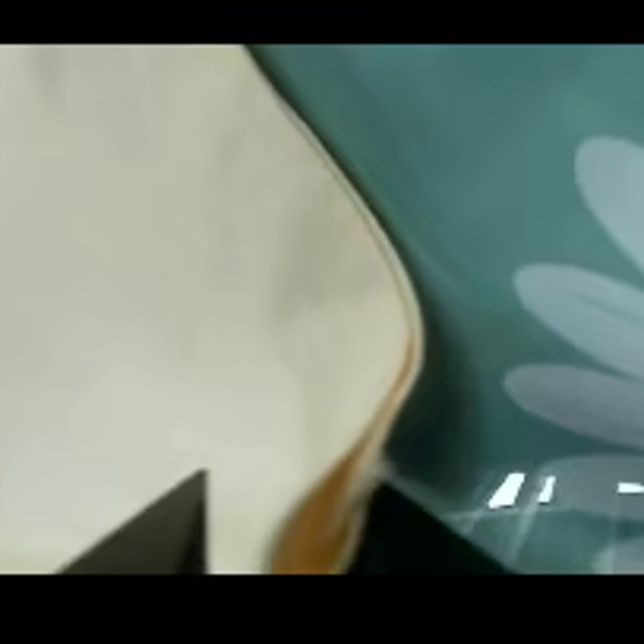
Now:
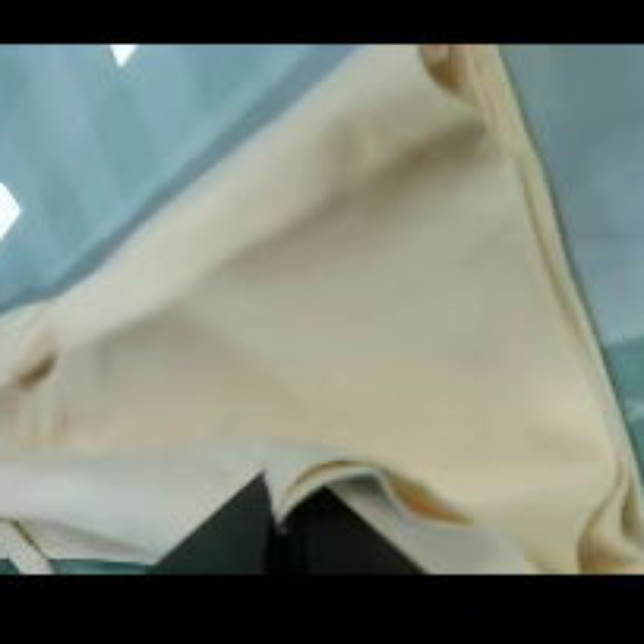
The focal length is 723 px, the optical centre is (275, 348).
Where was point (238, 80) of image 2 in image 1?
out of view
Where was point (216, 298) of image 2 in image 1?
out of view
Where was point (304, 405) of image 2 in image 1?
out of view
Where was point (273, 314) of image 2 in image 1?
out of view
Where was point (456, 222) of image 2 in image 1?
out of view
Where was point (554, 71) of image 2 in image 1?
out of view
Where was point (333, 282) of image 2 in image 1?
out of view
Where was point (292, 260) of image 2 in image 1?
out of view
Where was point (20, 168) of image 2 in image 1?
out of view
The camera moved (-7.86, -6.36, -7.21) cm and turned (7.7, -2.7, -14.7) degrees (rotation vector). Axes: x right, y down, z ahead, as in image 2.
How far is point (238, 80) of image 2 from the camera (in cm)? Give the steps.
Same point in image 1: out of view, so can't triangulate
Estimated depth ≈ 25.9 cm
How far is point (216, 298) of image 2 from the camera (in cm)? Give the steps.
Same point in image 1: out of view, so can't triangulate
Estimated depth ≈ 28.4 cm
